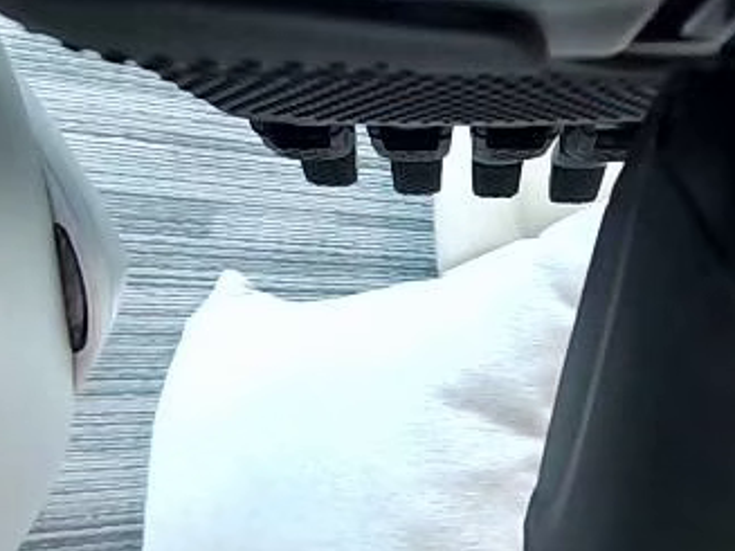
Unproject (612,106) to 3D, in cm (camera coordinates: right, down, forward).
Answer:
(2.7, -1.9, 7.2)

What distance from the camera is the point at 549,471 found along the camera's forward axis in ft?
0.229

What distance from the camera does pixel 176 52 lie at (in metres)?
0.065

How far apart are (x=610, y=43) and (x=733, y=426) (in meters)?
0.033

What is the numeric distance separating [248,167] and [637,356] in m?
0.602

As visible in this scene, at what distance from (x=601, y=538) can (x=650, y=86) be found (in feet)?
0.145

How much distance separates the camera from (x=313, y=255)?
25.32 inches

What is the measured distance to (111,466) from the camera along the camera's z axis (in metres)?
0.556

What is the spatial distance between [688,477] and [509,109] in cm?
4.5

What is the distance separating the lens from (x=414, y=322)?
301 millimetres

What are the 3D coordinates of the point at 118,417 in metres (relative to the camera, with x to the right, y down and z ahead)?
(-0.194, 0.112, 0.566)

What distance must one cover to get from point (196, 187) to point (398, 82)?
1.879ft

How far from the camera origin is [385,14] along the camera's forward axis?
55 mm

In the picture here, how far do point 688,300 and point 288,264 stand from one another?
1.951ft

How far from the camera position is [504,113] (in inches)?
3.11

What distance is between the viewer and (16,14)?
2.43 inches

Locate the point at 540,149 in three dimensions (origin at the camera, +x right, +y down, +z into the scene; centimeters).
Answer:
(2.8, -2.1, 10.8)

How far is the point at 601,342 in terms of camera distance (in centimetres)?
5.9
